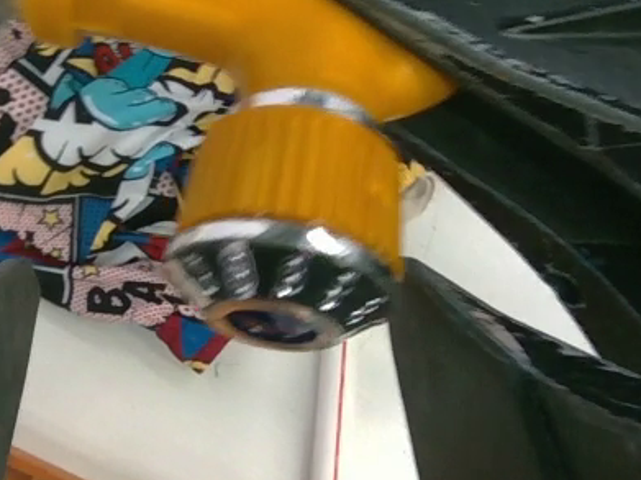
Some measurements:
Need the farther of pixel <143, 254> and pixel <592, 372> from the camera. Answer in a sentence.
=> Pixel <143, 254> is deeper.
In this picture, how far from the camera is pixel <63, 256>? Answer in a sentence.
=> The depth is 45.7 cm.
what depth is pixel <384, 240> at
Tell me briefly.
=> Roughly 11.6 cm from the viewpoint.
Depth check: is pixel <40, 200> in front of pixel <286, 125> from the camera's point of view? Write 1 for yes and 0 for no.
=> 0
